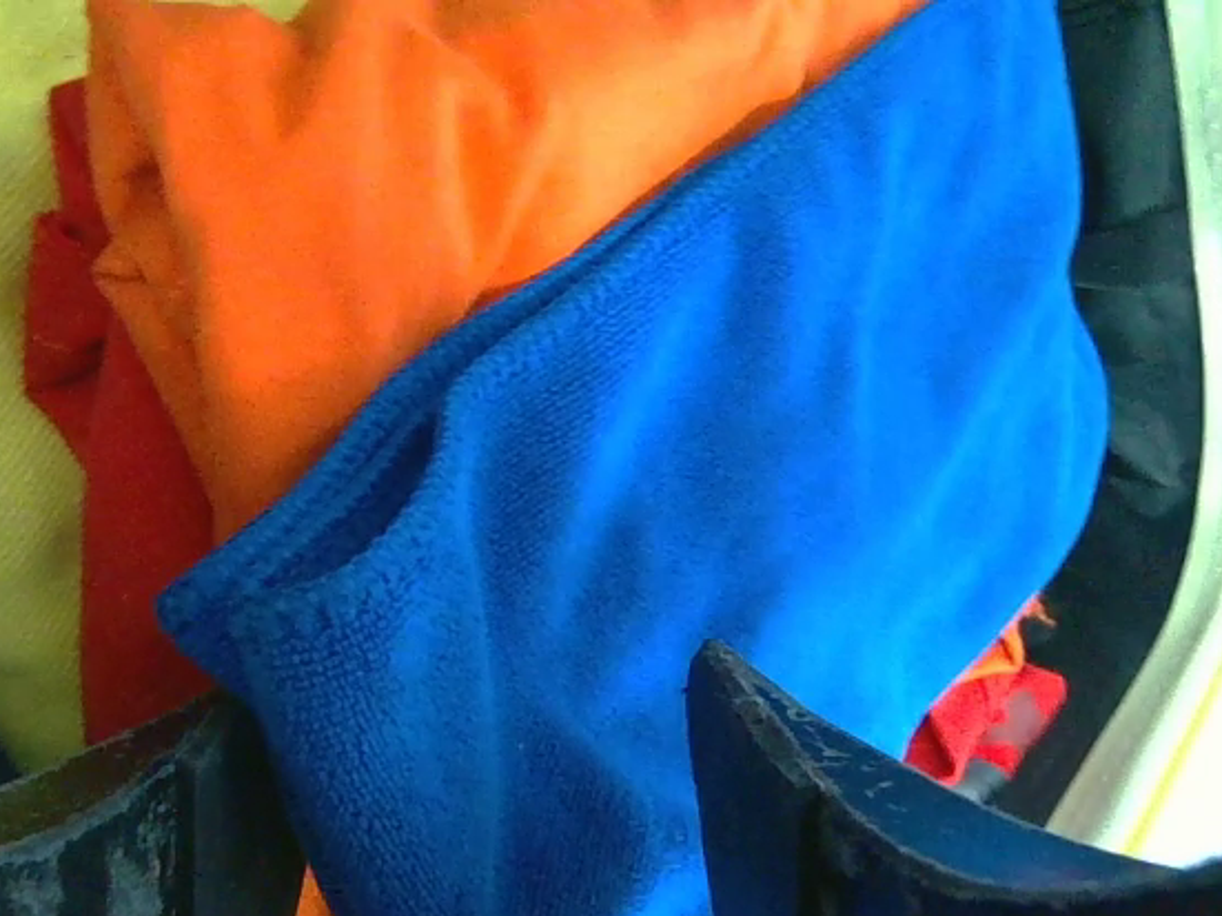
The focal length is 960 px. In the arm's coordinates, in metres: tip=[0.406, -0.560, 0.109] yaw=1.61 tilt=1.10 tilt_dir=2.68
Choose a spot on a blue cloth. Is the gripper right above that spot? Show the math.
Blue cloth: pixel (746, 442)
Spot straight below the gripper: (506, 650)
Offset right in the picture: about 0.053 m
Offset up in the picture: about 0.037 m
Picture right, in the arm's axes = (cos(yaw), sin(yaw)) = (cos(1.61), sin(1.61)) = (-0.039, 0.999)
Picture up, in the arm's axes = (-sin(yaw), cos(yaw)) = (-0.999, -0.039)
Move = offset right * picture right + offset up * picture up = 0.053 * (-0.039, 0.999) + 0.037 * (-0.999, -0.039) = (-0.039, 0.052) m
New position = tip + move = (0.406, -0.560) + (-0.039, 0.052) = (0.367, -0.508) m
Length of the move = sqrt((-0.039)^2 + 0.052^2) = 0.065 m
Lined up (within 0.02 m)? 0.065 >= 0.02, so no
